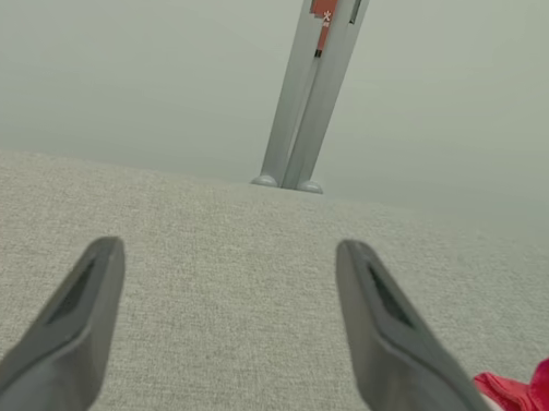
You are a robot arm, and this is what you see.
What's the range from the camera to the point at 177,352, in cm? Format: JSON
Answer: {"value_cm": 25.1}
Which is nearer in depth, the point at 479,77 or the point at 515,208? Format: JSON
Answer: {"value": "point at 479,77"}
I need to know: is the point at 388,38 nearer the camera than the point at 378,360 is? Format: JSON
Answer: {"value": false}
Guess how far the point at 233,111 is from the lens. Answer in cm. Format: JSON
Answer: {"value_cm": 72.5}
How far is the point at 366,288 from where the picture was taken, in cm? Format: JSON
Answer: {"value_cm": 9.2}
how far between the point at 388,38 and the point at 177,352
Answer in cm. Format: JSON
Answer: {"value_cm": 57.3}
